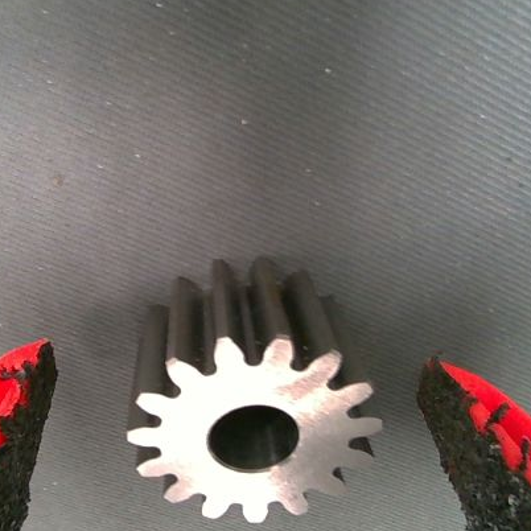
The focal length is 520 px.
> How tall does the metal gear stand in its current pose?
Its top is 2.8 cm up.
